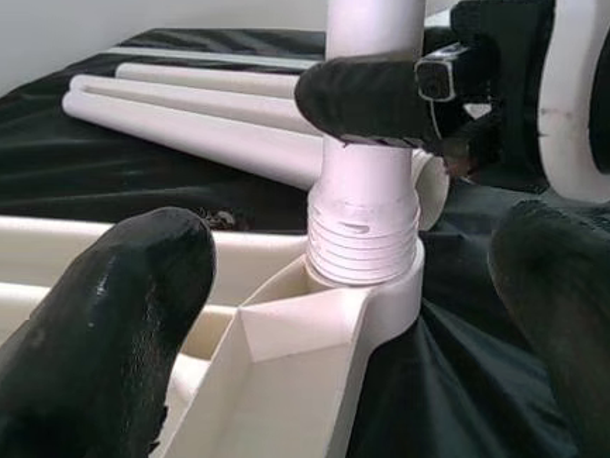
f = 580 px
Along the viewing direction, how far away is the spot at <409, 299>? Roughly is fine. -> From the viewpoint of this photo, the spot at <409, 299> is 251 millimetres away.
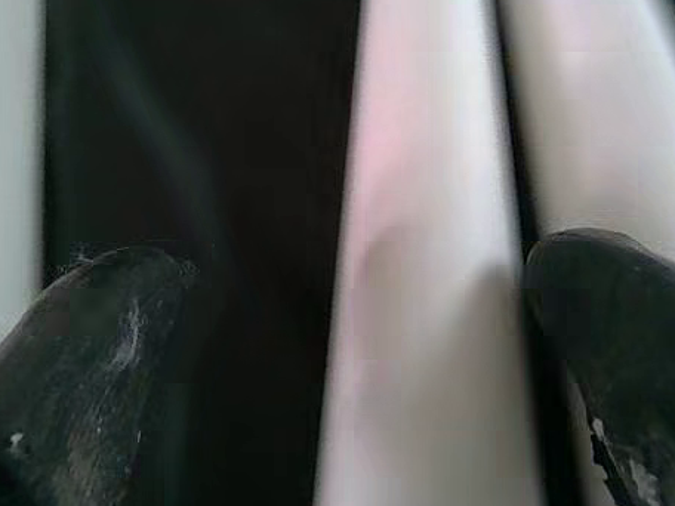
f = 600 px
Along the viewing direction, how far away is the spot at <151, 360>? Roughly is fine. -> From the viewpoint of this photo, the spot at <151, 360> is 84 millimetres away.
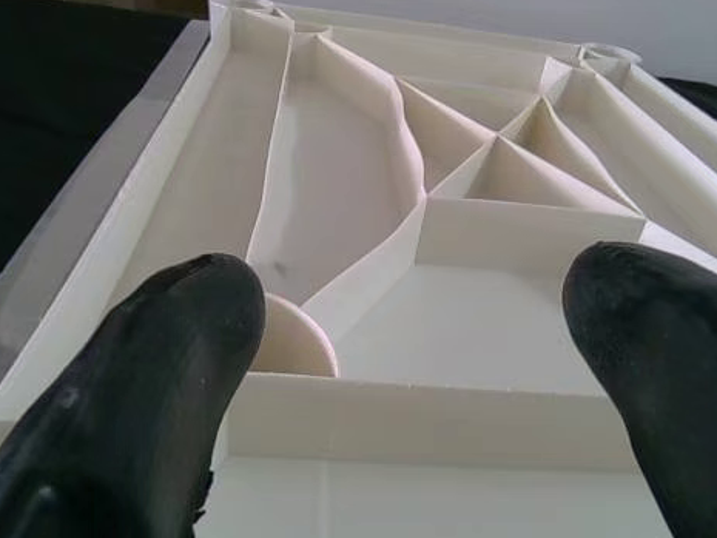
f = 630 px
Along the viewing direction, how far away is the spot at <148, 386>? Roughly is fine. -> From the viewpoint of this photo, the spot at <148, 386> is 65 millimetres away.
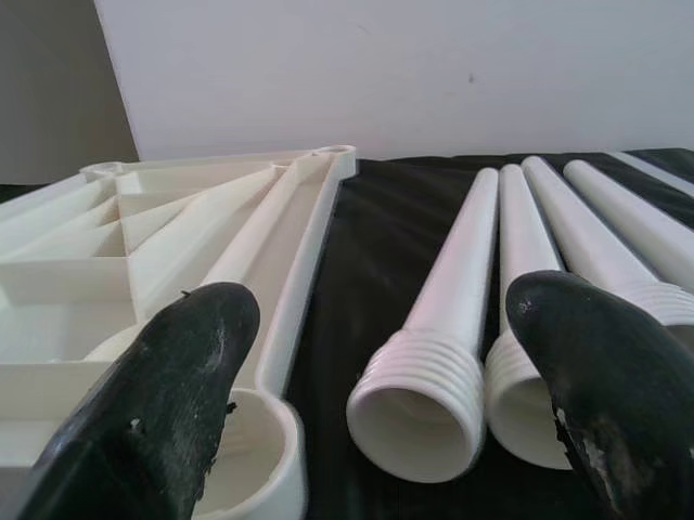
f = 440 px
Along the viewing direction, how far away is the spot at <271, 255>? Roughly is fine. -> From the viewpoint of this photo, the spot at <271, 255> is 318 millimetres away.
